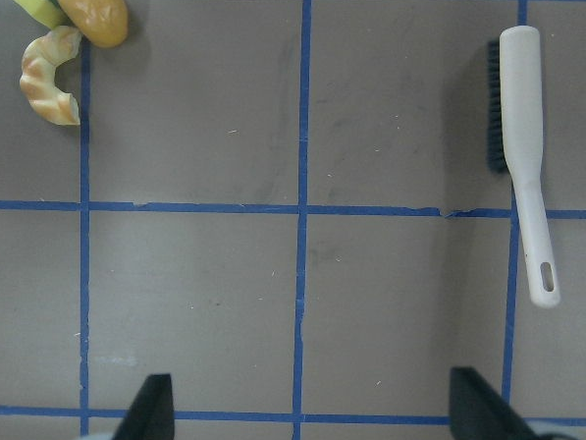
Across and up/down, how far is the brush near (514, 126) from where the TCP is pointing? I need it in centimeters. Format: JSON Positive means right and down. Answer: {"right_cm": 22.2, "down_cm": -11.6}
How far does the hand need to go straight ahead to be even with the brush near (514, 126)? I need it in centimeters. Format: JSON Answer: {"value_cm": 30.3}
